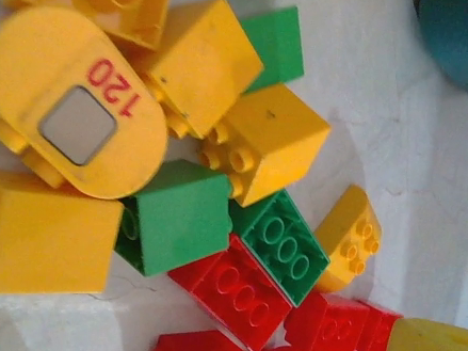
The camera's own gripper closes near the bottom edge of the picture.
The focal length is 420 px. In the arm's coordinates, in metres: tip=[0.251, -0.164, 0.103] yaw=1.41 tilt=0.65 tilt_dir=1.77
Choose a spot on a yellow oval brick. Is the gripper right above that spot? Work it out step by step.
Yellow oval brick: pixel (74, 102)
Going straight down, the gripper lands at: (90, 261)
Error right in the image ≈ -0.002 m
Error up in the image ≈ 0.050 m
Image right, in the arm's axes = (cos(yaw), sin(yaw)) = (cos(1.41), sin(1.41)) = (0.160, 0.987)
Image up, in the arm's axes = (-sin(yaw), cos(yaw)) = (-0.987, 0.160)
Move = error right × image right + error up × image up = -0.002 × (0.160, 0.987) + 0.050 × (-0.987, 0.160) = (-0.050, 0.006) m
Target = tip + move = (0.251, -0.164) + (-0.050, 0.006) = (0.201, -0.158) m
Distance to move = √((-0.050)² + 0.006²) = 0.050 m
Lined up (within 0.02 m)? 0.050 ≥ 0.02, so no
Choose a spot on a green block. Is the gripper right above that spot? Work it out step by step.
Green block: pixel (175, 216)
Going straight down, the gripper lands at: (90, 261)
Error right in the image ≈ 0.033 m
Error up in the image ≈ 0.009 m
Image right, in the arm's axes = (cos(yaw), sin(yaw)) = (cos(1.41), sin(1.41)) = (0.160, 0.987)
Image up, in the arm's axes = (-sin(yaw), cos(yaw)) = (-0.987, 0.160)
Move = error right × image right + error up × image up = 0.033 × (0.160, 0.987) + 0.009 × (-0.987, 0.160) = (-0.004, 0.034) m
Target = tip + move = (0.251, -0.164) + (-0.004, 0.034) = (0.247, -0.130) m
Distance to move = √((-0.004)² + 0.034²) = 0.034 m
Lined up (within 0.02 m)? 0.034 ≥ 0.02, so no
